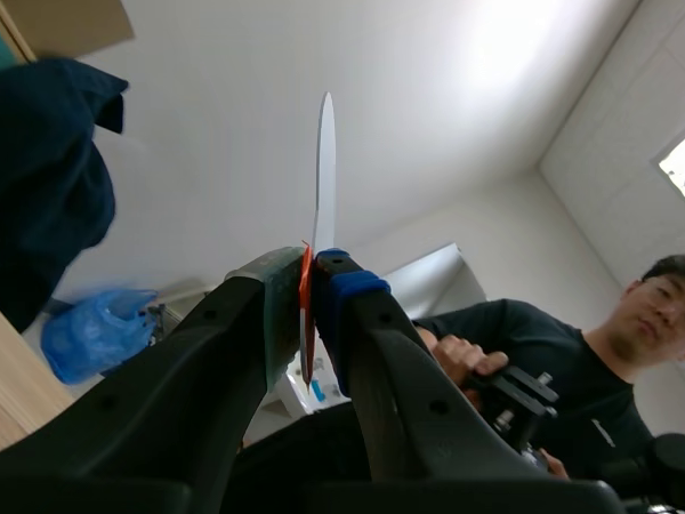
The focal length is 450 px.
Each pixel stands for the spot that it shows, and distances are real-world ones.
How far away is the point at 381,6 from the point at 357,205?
3.466ft

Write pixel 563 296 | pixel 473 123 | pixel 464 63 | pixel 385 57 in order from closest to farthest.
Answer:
pixel 385 57
pixel 464 63
pixel 473 123
pixel 563 296

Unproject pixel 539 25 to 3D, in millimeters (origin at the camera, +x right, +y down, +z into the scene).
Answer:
(666, -783, 1471)

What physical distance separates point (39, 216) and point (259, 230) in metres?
1.475

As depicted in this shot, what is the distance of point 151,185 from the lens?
4.663 feet

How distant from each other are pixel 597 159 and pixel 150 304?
2204 mm

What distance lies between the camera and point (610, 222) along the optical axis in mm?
2223

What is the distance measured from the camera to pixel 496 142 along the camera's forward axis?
6.966 feet

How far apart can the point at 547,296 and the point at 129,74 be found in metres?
2.253

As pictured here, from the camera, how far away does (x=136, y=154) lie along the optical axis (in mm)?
1281

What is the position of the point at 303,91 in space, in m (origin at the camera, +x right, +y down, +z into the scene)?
(-0.118, -0.495, 1.336)

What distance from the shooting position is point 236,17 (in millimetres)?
1037

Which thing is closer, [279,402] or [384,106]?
[384,106]

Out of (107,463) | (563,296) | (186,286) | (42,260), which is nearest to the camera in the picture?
(107,463)

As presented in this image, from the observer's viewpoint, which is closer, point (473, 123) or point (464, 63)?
point (464, 63)

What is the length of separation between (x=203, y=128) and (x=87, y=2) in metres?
0.885

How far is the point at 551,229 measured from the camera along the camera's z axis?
8.339ft

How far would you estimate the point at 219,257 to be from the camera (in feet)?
6.646

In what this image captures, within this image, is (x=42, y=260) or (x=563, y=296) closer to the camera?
(x=42, y=260)

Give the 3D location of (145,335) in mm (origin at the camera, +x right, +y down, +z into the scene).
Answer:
(-816, 324, 1865)

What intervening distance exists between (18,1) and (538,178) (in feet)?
8.713

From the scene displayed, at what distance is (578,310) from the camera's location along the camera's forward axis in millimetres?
2414

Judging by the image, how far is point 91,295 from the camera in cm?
182.9
